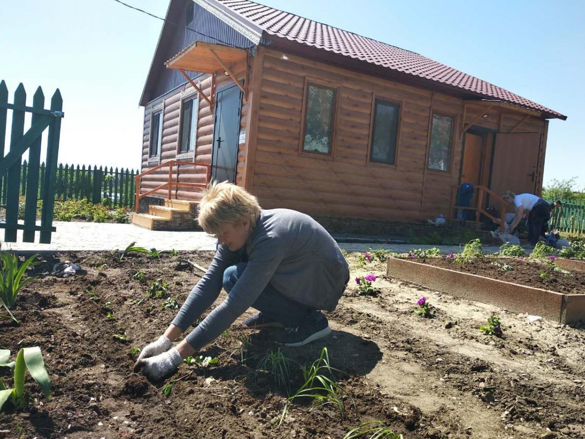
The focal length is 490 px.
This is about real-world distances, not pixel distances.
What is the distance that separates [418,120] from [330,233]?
3553 mm

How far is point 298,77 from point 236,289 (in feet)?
25.5

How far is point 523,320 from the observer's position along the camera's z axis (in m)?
3.71

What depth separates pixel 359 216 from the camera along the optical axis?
35.4 feet

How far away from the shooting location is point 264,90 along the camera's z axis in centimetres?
935

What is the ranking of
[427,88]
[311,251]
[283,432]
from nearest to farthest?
[283,432] < [311,251] < [427,88]

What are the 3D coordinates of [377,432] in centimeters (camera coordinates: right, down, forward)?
(33, 83, 192)

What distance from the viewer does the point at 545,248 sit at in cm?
694

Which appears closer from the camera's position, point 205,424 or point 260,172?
point 205,424

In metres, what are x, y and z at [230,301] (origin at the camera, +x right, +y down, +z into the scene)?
(-0.32, 0.42, 2.54)

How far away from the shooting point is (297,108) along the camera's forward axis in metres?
9.72

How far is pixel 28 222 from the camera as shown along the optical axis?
589cm

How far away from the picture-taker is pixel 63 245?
6323mm

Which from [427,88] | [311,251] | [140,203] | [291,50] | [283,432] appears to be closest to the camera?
[283,432]

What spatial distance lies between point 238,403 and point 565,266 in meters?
5.29

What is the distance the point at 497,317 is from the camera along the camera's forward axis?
3417 mm

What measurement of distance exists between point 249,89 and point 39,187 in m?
10.3

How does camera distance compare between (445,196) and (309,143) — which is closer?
(309,143)

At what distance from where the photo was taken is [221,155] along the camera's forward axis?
1075 centimetres

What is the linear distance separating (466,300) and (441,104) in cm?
839

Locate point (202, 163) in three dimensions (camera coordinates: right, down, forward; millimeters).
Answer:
(-2149, -1345, 11802)

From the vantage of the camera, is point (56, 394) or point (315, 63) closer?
point (56, 394)

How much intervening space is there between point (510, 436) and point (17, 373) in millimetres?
2051
